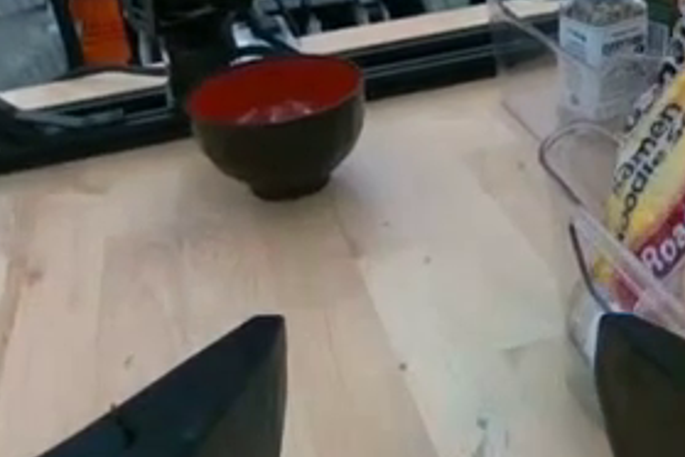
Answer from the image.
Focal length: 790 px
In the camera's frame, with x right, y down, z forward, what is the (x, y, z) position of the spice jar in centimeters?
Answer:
(15.5, -8.7, 49.2)
